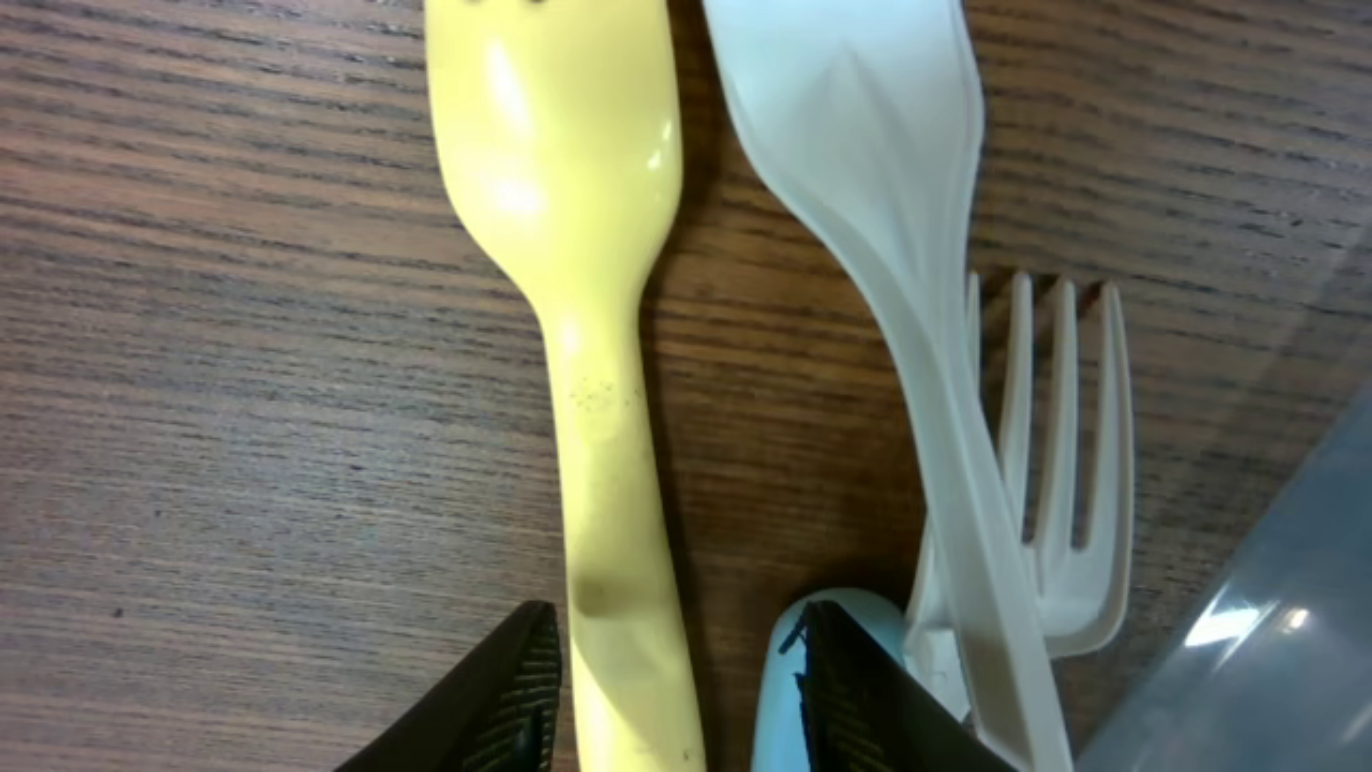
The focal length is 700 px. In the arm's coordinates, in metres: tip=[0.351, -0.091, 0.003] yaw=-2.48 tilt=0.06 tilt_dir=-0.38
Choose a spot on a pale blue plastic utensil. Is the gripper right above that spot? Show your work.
Pale blue plastic utensil: pixel (785, 721)
Spot straight below the gripper: (681, 602)
Offset right in the image ~ 0.017 m
Offset up in the image ~ -0.024 m
Image right, in the arm's axes = (cos(yaw), sin(yaw)) = (cos(-2.48), sin(-2.48)) = (-0.789, -0.614)
Image up, in the arm's axes = (-sin(yaw), cos(yaw)) = (0.614, -0.789)
Move = offset right * image right + offset up * image up = 0.017 * (-0.789, -0.614) + (-0.024) * (0.614, -0.789) = (-0.028, 0.008) m
New position = tip + move = (0.351, -0.091) + (-0.028, 0.008) = (0.323, -0.083) m
Length of the move = sqrt((-0.028)**2 + 0.008**2) = 0.029 m
Lined up (within 0.02 m)? 0.029 >= 0.02, so no
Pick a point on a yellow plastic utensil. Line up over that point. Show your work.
Yellow plastic utensil: pixel (607, 367)
Spot straight below the gripper: (681, 602)
Offset right in the image ~ -0.010 m
Offset up in the image ~ 0.036 m
Image right, in the arm's axes = (cos(yaw), sin(yaw)) = (cos(-2.48), sin(-2.48)) = (-0.789, -0.614)
Image up, in the arm's axes = (-sin(yaw), cos(yaw)) = (0.614, -0.789)
Move = offset right * image right + offset up * image up = -0.010 * (-0.789, -0.614) + 0.036 * (0.614, -0.789) = (0.030, -0.022) m
New position = tip + move = (0.351, -0.091) + (0.030, -0.022) = (0.381, -0.113) m
Length of the move = sqrt(0.030**2 + (-0.022)**2) = 0.037 m
Lined up before the move (within 0.02 m)? 0.037 >= 0.02, so no
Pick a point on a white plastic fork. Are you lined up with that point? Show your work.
White plastic fork: pixel (901, 256)
Spot straight below the gripper: (681, 602)
Offset right in the image ~ 0.025 m
Offset up in the image ~ 0.050 m
Image right, in the arm's axes = (cos(yaw), sin(yaw)) = (cos(-2.48), sin(-2.48)) = (-0.789, -0.614)
Image up, in the arm's axes = (-sin(yaw), cos(yaw)) = (0.614, -0.789)
Move = offset right * image right + offset up * image up = 0.025 * (-0.789, -0.614) + 0.050 * (0.614, -0.789) = (0.011, -0.055) m
New position = tip + move = (0.351, -0.091) + (0.011, -0.055) = (0.362, -0.146) m
Length of the move = sqrt(0.011**2 + (-0.055)**2) = 0.056 m
Lined up (within 0.02 m)? 0.056 >= 0.02, so no
